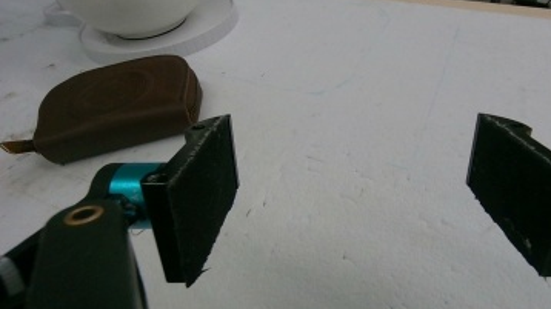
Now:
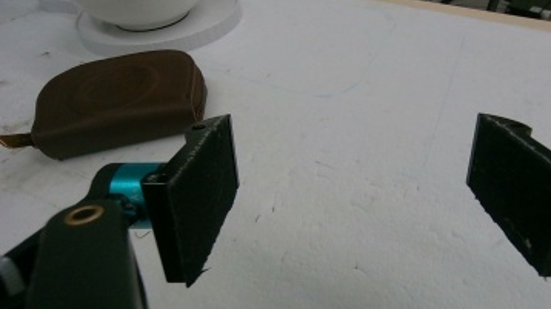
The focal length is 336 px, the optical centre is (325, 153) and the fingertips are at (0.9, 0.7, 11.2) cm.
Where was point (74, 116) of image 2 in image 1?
[73, 121]
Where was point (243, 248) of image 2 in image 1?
[235, 242]
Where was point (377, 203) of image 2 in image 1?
[367, 194]
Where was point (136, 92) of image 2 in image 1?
[133, 96]
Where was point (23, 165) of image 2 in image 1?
[28, 170]
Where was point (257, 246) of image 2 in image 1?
[248, 239]
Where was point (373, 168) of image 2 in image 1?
[363, 160]
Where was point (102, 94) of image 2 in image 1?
[99, 99]
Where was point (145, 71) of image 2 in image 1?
[141, 76]
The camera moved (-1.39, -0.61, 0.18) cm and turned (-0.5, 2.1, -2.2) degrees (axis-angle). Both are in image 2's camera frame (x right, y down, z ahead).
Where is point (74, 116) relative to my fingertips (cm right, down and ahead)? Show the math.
Match in image 1: (73, 121)
Lens distortion: small
Without the rotation = (73, 121) rotated by (0.5, -2.1, 2.2) degrees = (54, 107)
Disparity in x = 54 − 74 = -20 px
Pixels from centre = 54 − 325 = -271 px
Depth = (focal length × move right − pixels from centre × move ahead) ÷ disparity = (336 × (-1.39) − (-271) × 0.18) ÷ (-20) = (-467.04 − (-48.78)) ÷ (-20) = -418.26 ÷ (-20) = 20.9 cm
Right of the camera ≈ -15.8 cm
Down from the camera ≈ -2.3 cm
From the fingertips = (right, down, depth) − fingertips = (-15.8, -2.3, 20.9) − (0.9, 0.7, 11.2) = (-16.7, -3.0, 9.7) cm
Between the fingers? no
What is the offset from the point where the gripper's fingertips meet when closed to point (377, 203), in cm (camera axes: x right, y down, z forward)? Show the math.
Match in image 1: (367, 194)
Lens distortion: small
Without the rotation = (367, 194) rotated by (0.5, -2.1, 2.2) degrees = (353, 192)
Disparity in x = 353 − 377 = -24 px
Pixels from centre = 353 − 325 = 28 px
Depth = (focal length × move right − pixels from centre × move ahead) ÷ disparity = (336 × (-1.39) − 28 × 0.18) ÷ (-24) = (-467.04 − 5.04) ÷ (-24) = -472.08 ÷ (-24) = 19.7 cm
Right of the camera = (x − centre x) × depth ÷ focal length = (377 − 325) × 19.7 ÷ 336 = 3.0 cm
Down from the camera = (y − centre y) × depth ÷ focal length = (203 − 153) × 19.7 ÷ 336 = 2.9 cm
From the fingertips = (right, down, depth) − fingertips = (3.0, 2.9, 19.7) − (0.9, 0.7, 11.2) = (2.1, 2.2, 8.5) cm
Between the fingers? no
